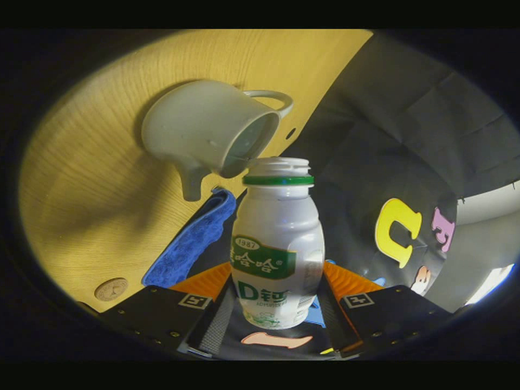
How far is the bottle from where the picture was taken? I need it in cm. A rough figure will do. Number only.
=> 9
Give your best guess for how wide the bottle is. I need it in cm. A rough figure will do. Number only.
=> 5
